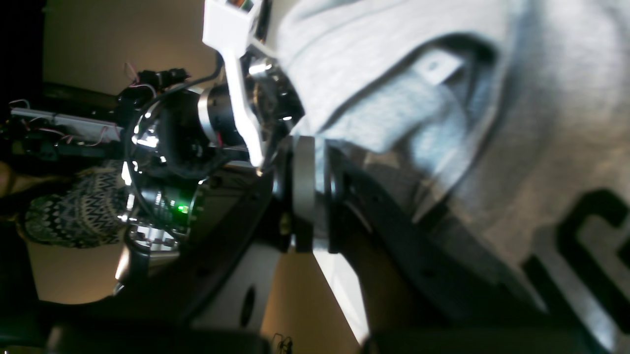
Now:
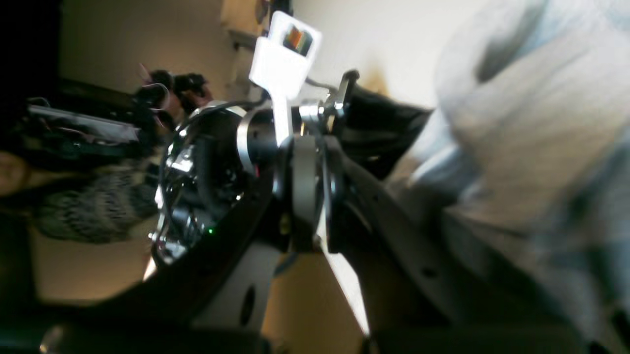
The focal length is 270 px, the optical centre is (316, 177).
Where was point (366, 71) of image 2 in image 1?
hidden
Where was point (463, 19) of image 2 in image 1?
out of view
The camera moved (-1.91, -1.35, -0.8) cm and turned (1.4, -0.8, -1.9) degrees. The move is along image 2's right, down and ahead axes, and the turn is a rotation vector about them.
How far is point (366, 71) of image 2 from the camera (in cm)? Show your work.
Match in image 1: hidden, so can't triangulate
Depth by eye ≈ 32.1 cm
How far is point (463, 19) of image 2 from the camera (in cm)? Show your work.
Match in image 1: out of view, so can't triangulate
Depth by eye ≈ 20.9 cm
